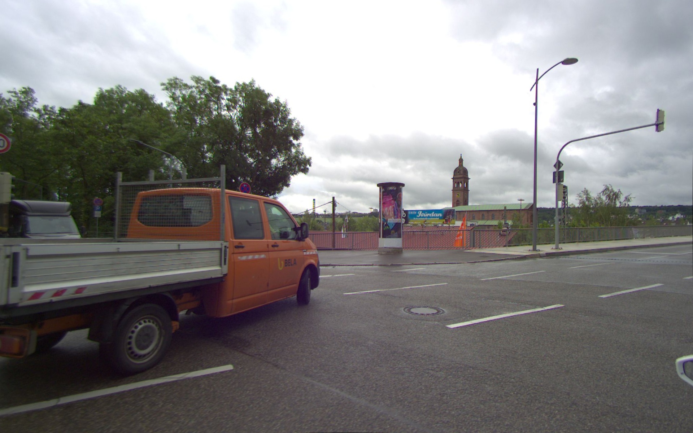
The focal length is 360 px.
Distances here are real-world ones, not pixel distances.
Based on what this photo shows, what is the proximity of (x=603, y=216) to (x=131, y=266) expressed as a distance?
48.9 m

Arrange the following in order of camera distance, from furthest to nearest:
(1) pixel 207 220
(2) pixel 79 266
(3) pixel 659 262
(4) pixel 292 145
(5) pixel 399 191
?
(4) pixel 292 145 > (5) pixel 399 191 > (3) pixel 659 262 > (1) pixel 207 220 > (2) pixel 79 266

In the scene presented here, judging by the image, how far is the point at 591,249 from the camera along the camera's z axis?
1880cm

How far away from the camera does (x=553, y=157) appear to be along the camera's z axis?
18.5 m

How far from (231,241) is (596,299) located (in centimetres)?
684

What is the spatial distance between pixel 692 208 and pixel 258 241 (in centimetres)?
7886

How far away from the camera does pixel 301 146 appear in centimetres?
2931

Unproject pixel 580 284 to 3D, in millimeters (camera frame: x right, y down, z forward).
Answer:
(5508, 1499, 8470)

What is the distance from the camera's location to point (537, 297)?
281 inches

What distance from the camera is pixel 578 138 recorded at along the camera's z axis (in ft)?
57.5

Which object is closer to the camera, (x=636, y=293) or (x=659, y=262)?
(x=636, y=293)

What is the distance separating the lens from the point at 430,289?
7966 mm

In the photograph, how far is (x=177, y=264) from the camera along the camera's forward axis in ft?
12.4

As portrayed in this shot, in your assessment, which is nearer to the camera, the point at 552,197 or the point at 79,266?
the point at 79,266

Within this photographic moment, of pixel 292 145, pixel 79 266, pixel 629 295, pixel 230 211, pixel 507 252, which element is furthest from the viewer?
pixel 292 145

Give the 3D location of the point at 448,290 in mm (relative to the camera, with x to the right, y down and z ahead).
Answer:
(2205, 1530, 7913)

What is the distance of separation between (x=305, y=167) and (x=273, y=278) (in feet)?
81.7

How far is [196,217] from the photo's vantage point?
4.21m

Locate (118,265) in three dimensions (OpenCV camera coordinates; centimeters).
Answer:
(-205, 40, 316)

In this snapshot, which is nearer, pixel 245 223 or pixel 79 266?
pixel 79 266

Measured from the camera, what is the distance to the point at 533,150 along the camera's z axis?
1739 cm

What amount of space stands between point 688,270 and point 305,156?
24432 mm

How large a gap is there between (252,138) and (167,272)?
23.9 meters
